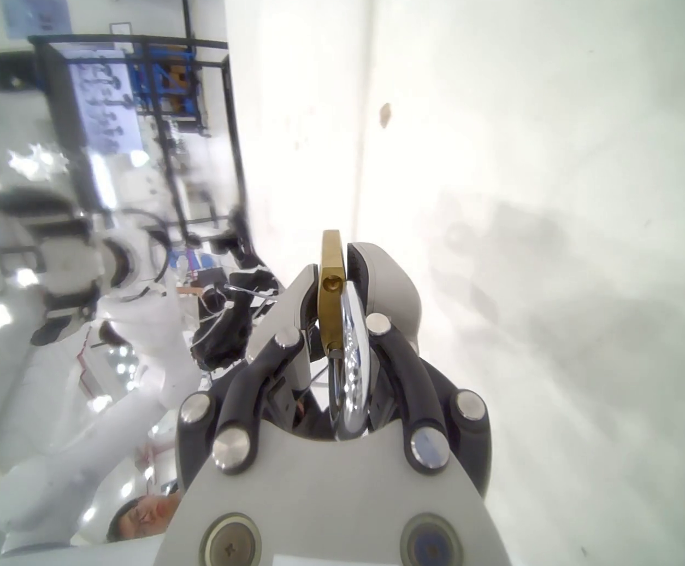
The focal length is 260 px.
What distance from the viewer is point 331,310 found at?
0.104 meters

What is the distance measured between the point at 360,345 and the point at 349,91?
0.618ft

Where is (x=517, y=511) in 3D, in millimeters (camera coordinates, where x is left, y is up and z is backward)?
(-104, -136, -151)

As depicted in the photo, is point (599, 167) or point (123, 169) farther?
point (123, 169)

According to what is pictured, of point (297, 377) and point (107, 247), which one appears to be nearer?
point (297, 377)

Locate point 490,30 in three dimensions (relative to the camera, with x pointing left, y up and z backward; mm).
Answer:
(-63, 106, -99)

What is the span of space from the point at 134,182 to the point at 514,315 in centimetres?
419.0

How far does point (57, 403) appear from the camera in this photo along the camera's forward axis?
125.41 inches

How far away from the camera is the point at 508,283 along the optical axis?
0.412 ft

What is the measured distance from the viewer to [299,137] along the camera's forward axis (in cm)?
26.6

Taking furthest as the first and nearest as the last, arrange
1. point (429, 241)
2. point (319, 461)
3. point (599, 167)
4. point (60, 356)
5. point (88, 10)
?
point (60, 356), point (88, 10), point (429, 241), point (599, 167), point (319, 461)

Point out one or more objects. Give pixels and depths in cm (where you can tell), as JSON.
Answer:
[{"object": "bright chrome shackle", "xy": [351, 371]}, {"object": "lock", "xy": [330, 298], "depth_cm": 10.2}]

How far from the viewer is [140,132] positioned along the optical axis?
9.726 ft

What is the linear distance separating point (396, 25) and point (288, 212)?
0.242 m

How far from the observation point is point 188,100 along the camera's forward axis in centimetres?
352.3

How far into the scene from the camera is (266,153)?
0.360m

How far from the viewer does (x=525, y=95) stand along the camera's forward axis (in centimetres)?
9.7
